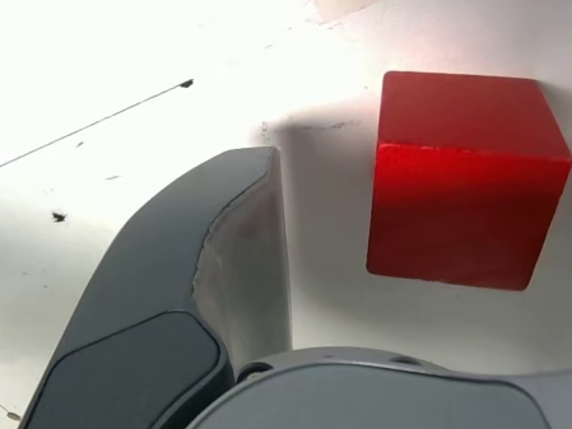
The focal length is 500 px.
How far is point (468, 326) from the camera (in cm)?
18.9
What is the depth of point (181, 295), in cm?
7.8
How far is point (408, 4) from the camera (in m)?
0.125
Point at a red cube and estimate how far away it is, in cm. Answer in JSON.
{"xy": [466, 177], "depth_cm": 10.3}
